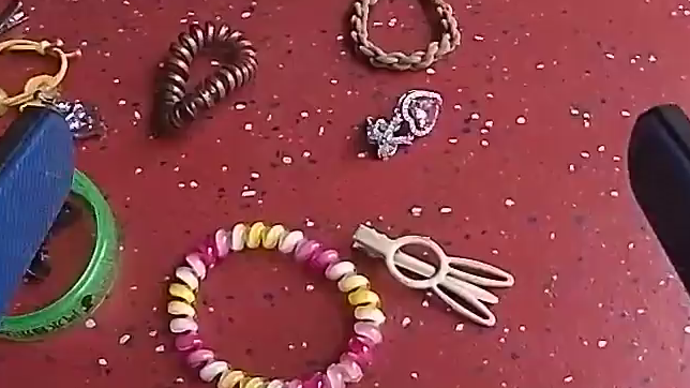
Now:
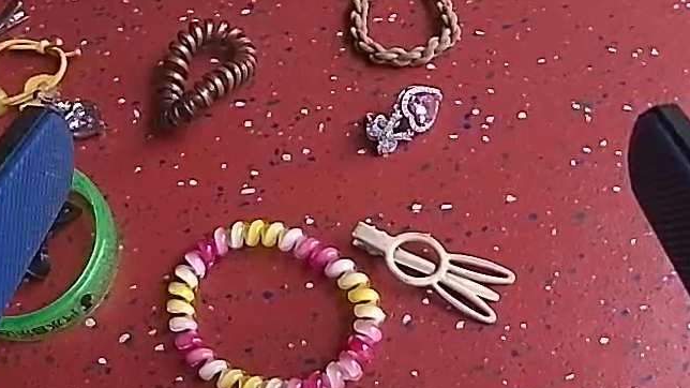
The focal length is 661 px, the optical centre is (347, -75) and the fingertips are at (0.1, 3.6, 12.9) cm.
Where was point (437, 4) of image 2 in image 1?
[437, 9]
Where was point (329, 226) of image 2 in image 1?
[330, 229]
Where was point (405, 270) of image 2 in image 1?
[405, 272]
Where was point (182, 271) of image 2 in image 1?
[183, 273]
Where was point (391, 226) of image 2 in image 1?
[391, 229]
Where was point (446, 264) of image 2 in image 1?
[445, 267]
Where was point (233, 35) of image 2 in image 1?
[233, 38]
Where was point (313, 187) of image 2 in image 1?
[314, 189]
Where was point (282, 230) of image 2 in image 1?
[283, 233]
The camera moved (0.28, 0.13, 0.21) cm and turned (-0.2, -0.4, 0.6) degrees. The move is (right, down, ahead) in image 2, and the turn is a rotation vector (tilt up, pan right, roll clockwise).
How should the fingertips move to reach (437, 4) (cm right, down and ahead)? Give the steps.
In image 1: (437, 9)
Lens distortion: small
With the camera's turn undone = (437, 9) rotated by (0.2, 0.4, -0.6) degrees = (443, 6)
Shift in x = 443 − 437 = 6 px, too small to triangulate
Estimated depth ≈ 29.8 cm
Right of the camera = (x − centre x) × depth ÷ focal length = (437 − 347) × 29.8 ÷ 661 = 4.1 cm
Down from the camera = (y − centre y) × depth ÷ focal length = (4 − (-75)) × 29.8 ÷ 661 = 3.6 cm
Offset = (right, down, depth) − fingertips = (4.1, 3.6, 29.8) − (0.1, 3.6, 12.9) = (4.0, 0.0, 16.9) cm
Between the fingers? no
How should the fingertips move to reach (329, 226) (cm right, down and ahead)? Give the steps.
In image 1: (330, 229)
Lens distortion: too large to triangulate
Estimated depth ≈ 21.6 cm
Right of the camera ≈ -0.6 cm
Down from the camera ≈ 10.6 cm
Offset = (right, down, depth) − fingertips = (-0.6, 10.6, 21.6) − (0.1, 3.6, 12.9) = (-0.7, 7.0, 8.7) cm
Between the fingers? no
